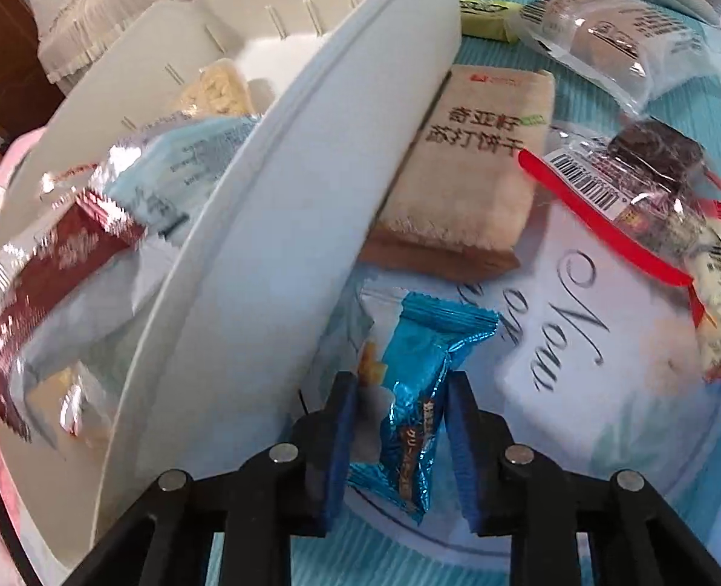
Q1. Locate a red strip and estimate the distance from the camera (centimetres).
A1. x=607, y=227, 11.8 cm

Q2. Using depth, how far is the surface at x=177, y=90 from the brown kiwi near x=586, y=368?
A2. I don't see a brown kiwi.

Q3. Please compare the surface at x=576, y=192 and the surface at x=231, y=417 and say which is nearer to the camera.
A3. I'd say the surface at x=231, y=417.

Q4. So how far away from us is the surface at x=120, y=161 in this picture?
A4. Maybe 11.2 cm.

